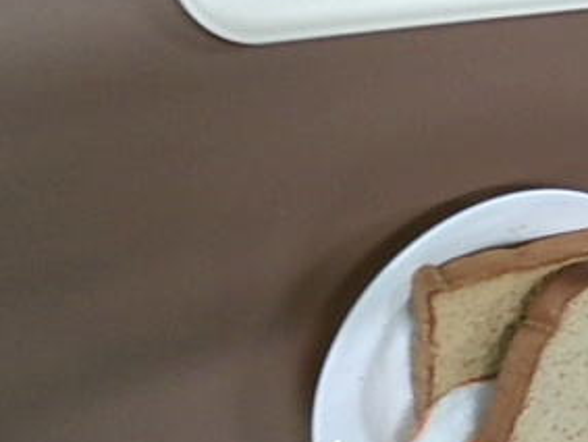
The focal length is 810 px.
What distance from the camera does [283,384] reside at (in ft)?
1.33

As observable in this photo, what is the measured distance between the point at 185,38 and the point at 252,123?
0.150ft

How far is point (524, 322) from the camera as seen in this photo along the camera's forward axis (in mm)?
384

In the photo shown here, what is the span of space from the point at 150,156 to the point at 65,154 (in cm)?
3.4

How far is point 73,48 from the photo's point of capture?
0.33 meters

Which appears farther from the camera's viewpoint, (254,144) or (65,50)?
(254,144)

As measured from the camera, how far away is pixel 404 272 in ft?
1.23

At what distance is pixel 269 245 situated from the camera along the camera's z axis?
0.38 m

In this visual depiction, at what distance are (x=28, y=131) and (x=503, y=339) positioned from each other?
0.24 meters

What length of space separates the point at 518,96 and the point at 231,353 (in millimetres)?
190

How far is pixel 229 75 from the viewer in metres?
0.35

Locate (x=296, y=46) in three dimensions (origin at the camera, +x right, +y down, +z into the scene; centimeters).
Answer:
(0.2, -7.6, 35.5)

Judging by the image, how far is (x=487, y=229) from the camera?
385 millimetres

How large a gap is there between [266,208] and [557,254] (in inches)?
5.69

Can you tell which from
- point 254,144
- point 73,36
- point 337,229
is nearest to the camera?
point 73,36

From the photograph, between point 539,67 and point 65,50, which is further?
point 539,67

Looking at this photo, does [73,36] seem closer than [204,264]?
Yes

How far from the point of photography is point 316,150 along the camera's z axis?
37.3 centimetres

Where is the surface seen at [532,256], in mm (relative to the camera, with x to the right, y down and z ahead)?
(118, 17, 387)

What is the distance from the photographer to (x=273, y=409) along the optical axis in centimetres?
40.9

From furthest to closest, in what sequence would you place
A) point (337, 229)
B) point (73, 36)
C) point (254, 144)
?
point (337, 229), point (254, 144), point (73, 36)

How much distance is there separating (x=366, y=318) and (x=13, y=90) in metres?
0.18

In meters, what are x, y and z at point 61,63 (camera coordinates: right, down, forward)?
(-0.090, -0.062, 0.330)
